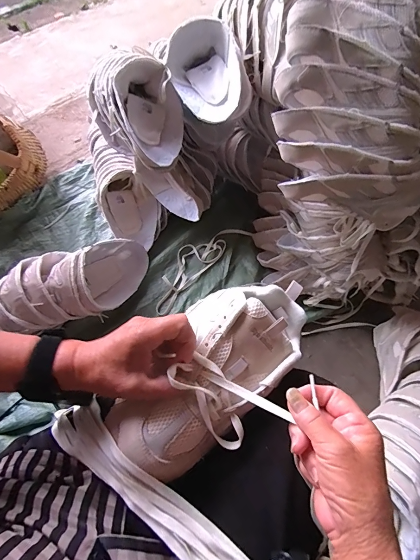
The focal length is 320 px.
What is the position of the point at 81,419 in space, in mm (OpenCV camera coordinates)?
(-142, 155, 349)

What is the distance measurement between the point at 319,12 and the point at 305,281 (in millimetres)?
502

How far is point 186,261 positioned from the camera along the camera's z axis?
2.938ft

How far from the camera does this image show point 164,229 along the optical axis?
0.936 meters

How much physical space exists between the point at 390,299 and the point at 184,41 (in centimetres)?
73.9

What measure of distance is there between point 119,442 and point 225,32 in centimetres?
76.5

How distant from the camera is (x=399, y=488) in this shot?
1.675 ft

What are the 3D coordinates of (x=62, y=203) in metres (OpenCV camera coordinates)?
(-0.471, -0.244, 1.011)

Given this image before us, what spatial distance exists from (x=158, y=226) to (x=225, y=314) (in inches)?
25.11

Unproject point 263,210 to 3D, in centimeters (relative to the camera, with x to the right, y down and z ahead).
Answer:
(15.6, -20.4, 92.2)

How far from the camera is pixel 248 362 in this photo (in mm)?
324

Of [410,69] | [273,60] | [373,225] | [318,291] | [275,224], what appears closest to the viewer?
[410,69]

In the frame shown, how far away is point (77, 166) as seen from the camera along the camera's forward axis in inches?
43.11

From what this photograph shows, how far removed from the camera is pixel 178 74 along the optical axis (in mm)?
699

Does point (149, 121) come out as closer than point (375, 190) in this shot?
No

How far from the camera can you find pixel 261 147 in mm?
896

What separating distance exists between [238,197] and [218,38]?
424 millimetres

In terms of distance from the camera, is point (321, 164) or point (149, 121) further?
point (149, 121)

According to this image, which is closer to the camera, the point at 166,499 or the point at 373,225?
the point at 166,499

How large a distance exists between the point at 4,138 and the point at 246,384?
3.711ft

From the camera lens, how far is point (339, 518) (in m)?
0.231

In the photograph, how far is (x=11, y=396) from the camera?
618 millimetres

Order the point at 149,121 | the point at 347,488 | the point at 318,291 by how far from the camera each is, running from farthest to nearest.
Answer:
1. the point at 318,291
2. the point at 149,121
3. the point at 347,488
